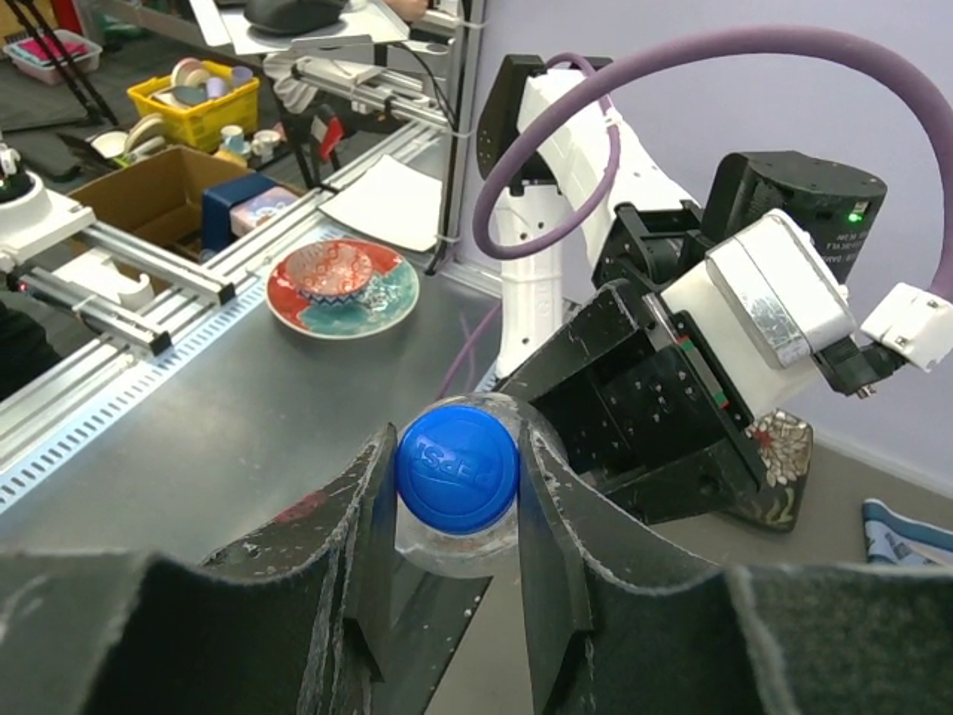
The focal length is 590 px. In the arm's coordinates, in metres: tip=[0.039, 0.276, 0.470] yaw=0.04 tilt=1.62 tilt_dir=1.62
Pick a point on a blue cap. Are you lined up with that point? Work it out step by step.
Blue cap: pixel (457, 458)
Spot straight below the gripper: (461, 441)
Offset right in the image: about -0.002 m
Offset up in the image: about -0.013 m
Image right, in the arm's axes = (cos(yaw), sin(yaw)) = (cos(0.04), sin(0.04)) = (0.999, 0.040)
Image up, in the arm's axes = (-sin(yaw), cos(yaw)) = (-0.040, 0.999)
Move = offset right * image right + offset up * image up = -0.002 * (0.999, 0.040) + (-0.013) * (-0.040, 0.999) = (-0.001, -0.013) m
Target = tip + move = (0.039, 0.276) + (-0.001, -0.013) = (0.038, 0.263) m
Distance to move = sqrt((-0.001)^2 + (-0.013)^2) = 0.013 m
Lined up (within 0.02 m)? 0.013 < 0.02, so yes
